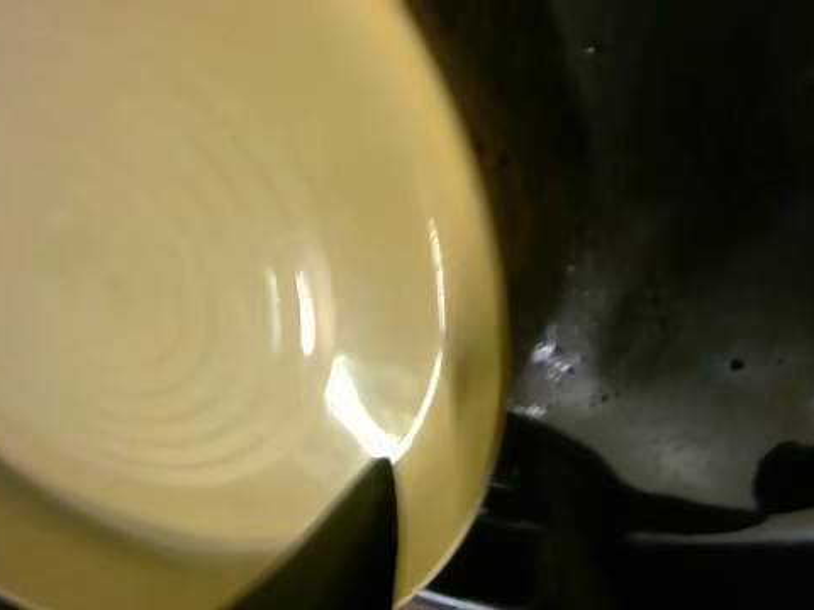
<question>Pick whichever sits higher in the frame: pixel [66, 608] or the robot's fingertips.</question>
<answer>The robot's fingertips are higher in the frame.</answer>
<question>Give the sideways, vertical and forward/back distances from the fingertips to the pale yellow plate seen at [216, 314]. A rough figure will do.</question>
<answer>To land the fingertips on the pale yellow plate seen at [216, 314], translate the gripper 5 cm to the left, 2 cm up and 3 cm forward.</answer>
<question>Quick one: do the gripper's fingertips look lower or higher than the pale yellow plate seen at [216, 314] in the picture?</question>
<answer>The gripper's fingertips are lower in the picture.</answer>
